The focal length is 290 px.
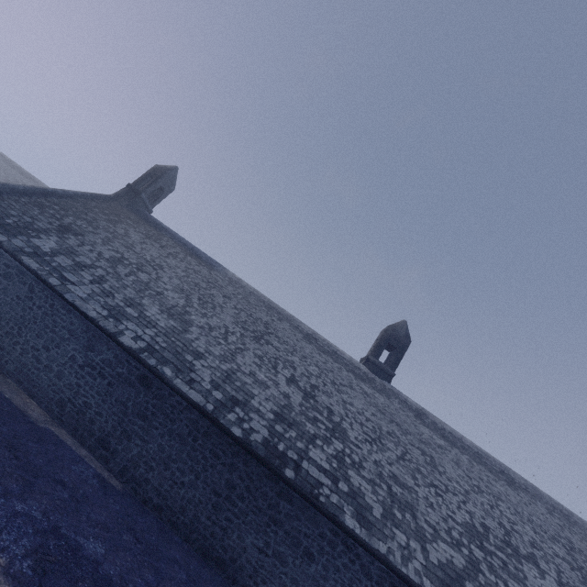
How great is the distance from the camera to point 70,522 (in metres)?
6.00

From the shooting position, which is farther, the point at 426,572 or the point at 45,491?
the point at 426,572

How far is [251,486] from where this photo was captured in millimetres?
8719

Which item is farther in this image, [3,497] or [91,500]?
[91,500]

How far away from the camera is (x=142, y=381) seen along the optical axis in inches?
379

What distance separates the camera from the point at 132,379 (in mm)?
9625

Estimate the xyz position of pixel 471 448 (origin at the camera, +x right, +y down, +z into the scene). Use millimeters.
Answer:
(9312, 8067, 15320)

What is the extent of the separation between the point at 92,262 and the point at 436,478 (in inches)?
670

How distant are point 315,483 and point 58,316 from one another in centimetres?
1026

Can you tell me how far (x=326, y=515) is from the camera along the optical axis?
8422mm

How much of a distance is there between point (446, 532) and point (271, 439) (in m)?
6.76

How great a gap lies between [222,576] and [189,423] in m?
4.01

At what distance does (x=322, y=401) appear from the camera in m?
12.5

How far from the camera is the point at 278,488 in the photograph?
8.74 metres

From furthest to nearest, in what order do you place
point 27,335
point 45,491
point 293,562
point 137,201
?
1. point 137,201
2. point 27,335
3. point 293,562
4. point 45,491

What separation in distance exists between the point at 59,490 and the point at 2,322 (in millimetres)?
6771

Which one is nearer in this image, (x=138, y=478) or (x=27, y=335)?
(x=138, y=478)

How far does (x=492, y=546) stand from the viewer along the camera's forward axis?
10.4m

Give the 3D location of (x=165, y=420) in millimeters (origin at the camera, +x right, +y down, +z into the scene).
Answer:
(-4022, 3993, 9227)

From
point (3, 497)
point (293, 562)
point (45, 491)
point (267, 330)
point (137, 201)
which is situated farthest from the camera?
point (137, 201)

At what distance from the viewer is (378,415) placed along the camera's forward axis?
13.9 metres

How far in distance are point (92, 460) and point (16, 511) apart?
336 centimetres

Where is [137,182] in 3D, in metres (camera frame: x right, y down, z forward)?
(-10.44, -7.38, 19.59)
